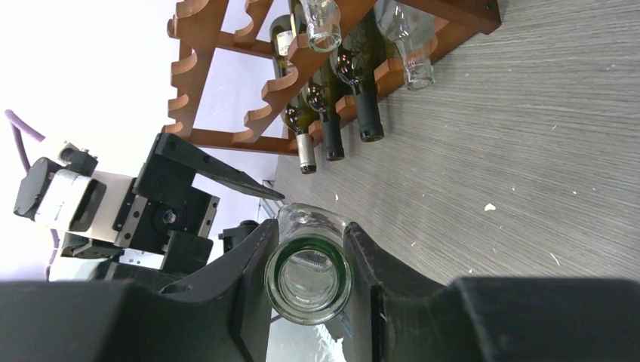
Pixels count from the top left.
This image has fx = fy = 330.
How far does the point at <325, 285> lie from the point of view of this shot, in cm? It's about 12.7 centimetres away.
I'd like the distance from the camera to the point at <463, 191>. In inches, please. About 12.5 inches.
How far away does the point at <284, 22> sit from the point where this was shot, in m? The depth is 0.591 metres.
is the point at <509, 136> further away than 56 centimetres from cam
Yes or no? no
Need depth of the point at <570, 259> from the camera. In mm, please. The camera is 230 millimetres from the point at <570, 259>.
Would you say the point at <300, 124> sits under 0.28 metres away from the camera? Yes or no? no
